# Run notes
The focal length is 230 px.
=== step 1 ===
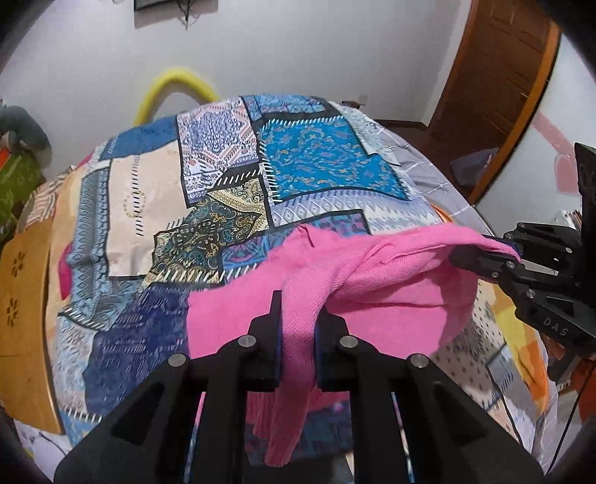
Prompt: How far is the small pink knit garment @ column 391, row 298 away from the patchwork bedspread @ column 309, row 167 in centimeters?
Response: ~28 cm

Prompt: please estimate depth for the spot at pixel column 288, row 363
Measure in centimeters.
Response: ~9 cm

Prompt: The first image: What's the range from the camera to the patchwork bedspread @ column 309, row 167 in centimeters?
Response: ~37 cm

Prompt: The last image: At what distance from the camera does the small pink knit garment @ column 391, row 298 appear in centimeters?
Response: ~15 cm

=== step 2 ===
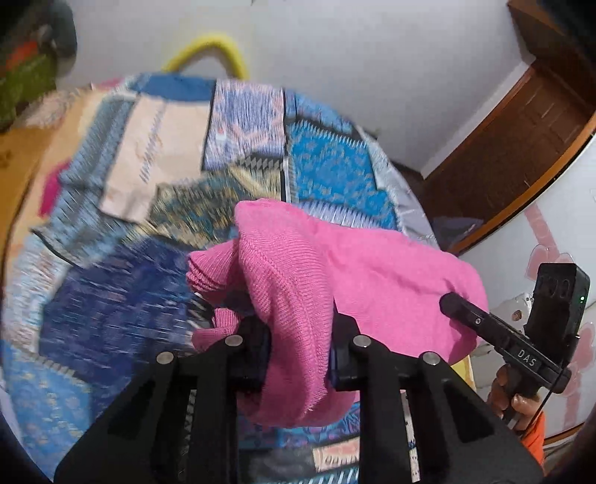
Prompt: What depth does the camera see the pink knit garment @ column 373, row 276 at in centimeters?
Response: ~15 cm

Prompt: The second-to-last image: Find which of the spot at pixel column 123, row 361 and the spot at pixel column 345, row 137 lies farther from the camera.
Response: the spot at pixel column 345, row 137

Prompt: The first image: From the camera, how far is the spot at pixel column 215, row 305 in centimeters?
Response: ~21 cm

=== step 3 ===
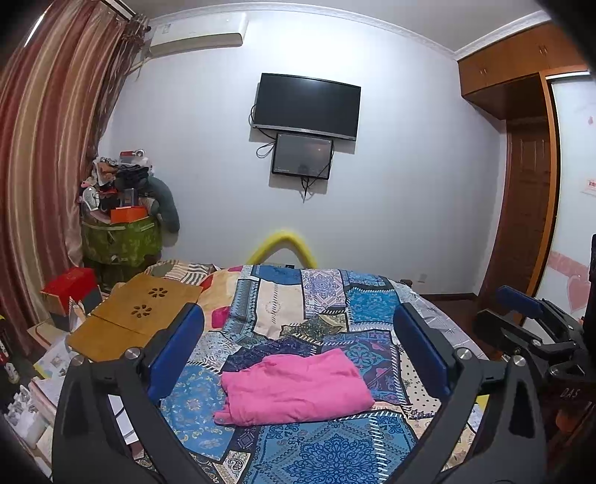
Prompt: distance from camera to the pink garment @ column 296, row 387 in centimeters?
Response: ~37 cm

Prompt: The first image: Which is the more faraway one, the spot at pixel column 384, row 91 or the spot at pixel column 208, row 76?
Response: the spot at pixel column 384, row 91

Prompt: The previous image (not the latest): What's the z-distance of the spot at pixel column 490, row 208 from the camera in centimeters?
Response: ~141 cm

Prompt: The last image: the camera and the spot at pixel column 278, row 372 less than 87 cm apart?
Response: yes

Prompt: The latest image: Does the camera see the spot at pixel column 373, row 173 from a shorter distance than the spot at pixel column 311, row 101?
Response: no

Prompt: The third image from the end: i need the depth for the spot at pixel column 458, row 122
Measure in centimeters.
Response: ~146 cm

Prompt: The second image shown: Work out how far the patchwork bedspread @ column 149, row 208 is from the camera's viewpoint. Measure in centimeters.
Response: ~30 cm

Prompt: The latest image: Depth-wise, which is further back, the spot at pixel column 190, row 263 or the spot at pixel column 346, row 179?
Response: the spot at pixel column 346, row 179

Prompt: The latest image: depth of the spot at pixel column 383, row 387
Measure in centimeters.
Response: ~38 cm

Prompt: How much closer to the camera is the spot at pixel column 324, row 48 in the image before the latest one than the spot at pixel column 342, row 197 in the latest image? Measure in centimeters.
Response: 73 cm

